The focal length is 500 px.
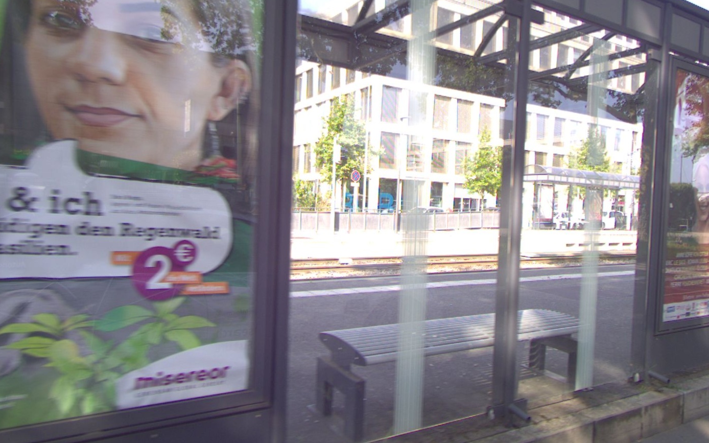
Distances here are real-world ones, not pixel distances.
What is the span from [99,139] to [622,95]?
20.8ft

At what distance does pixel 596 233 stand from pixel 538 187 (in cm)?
466

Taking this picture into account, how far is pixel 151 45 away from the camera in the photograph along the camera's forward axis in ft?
5.89

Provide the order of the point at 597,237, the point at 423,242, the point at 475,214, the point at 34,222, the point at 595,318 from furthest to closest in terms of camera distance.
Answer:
the point at 475,214
the point at 597,237
the point at 595,318
the point at 423,242
the point at 34,222

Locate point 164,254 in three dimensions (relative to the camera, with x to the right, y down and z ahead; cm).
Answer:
(-70, 12, 185)

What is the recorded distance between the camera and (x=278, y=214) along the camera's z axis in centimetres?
204

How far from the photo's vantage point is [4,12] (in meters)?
1.50

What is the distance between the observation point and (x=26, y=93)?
1.57 m

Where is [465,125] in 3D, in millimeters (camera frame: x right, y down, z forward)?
(10358, -8619, 47252)

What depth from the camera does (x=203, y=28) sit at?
73.0 inches

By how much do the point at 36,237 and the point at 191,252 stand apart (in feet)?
1.65

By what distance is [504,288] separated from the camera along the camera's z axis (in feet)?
8.90

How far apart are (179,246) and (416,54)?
1.37 meters

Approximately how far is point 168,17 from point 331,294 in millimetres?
4411

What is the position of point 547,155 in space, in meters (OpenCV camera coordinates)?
(20.25, -6.67, 53.21)

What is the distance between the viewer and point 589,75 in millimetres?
3129

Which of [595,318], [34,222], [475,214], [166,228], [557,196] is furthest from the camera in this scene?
[557,196]

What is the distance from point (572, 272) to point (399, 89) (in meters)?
7.30

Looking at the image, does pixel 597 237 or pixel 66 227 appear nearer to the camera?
pixel 66 227

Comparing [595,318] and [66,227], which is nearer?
[66,227]

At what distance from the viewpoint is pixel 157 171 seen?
1813 mm

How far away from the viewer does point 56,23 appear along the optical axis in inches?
64.7

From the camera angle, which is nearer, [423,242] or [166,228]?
[166,228]
